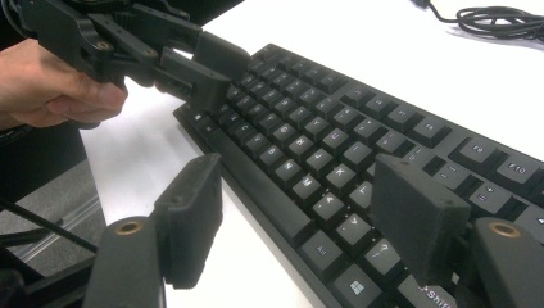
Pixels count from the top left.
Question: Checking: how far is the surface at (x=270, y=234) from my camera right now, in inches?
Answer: 6.4

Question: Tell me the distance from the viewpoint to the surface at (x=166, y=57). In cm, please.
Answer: 15.7

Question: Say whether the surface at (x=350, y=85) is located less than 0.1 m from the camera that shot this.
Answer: No.

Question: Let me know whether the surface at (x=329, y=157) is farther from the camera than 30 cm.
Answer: No.

